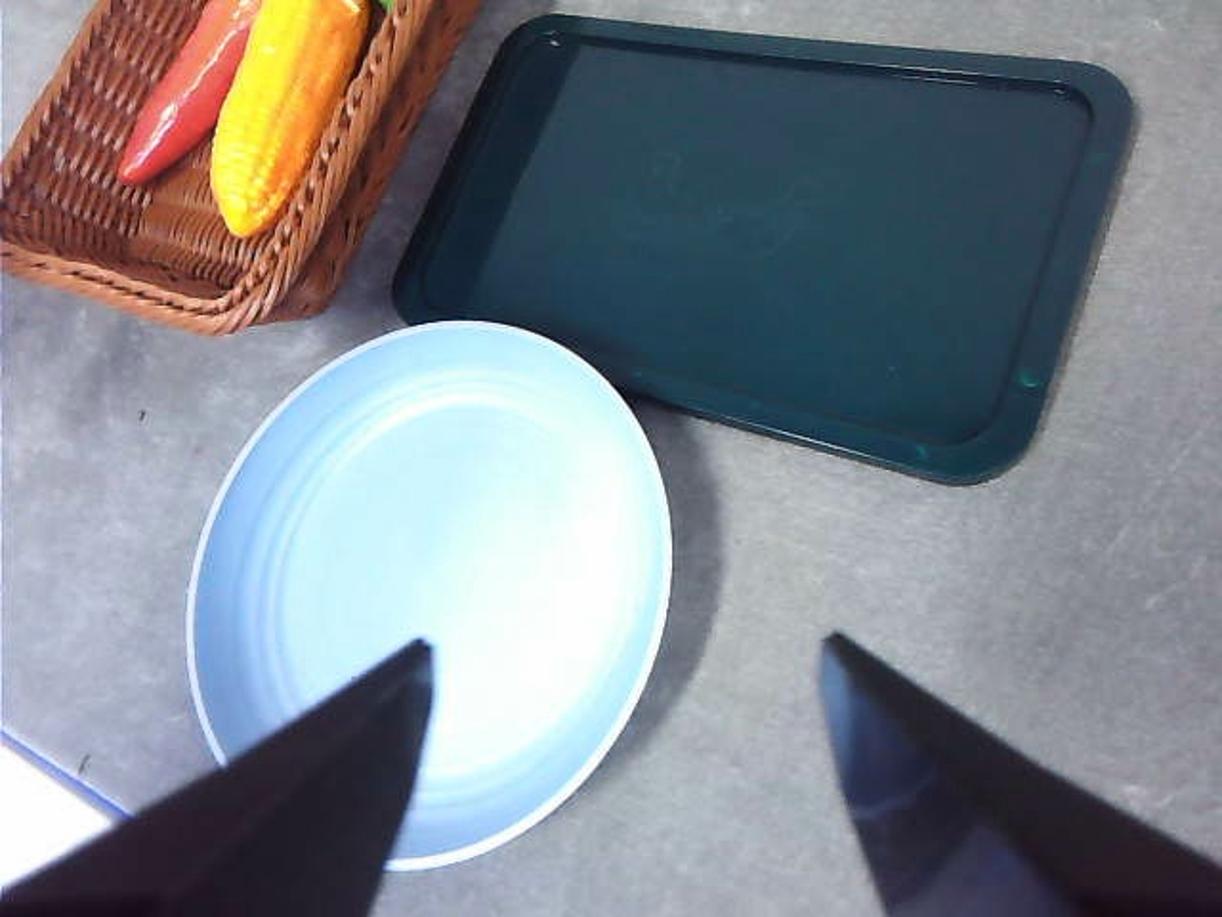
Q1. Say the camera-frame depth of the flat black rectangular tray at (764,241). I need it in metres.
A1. 0.33 metres

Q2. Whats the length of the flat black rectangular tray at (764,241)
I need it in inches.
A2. 11 inches

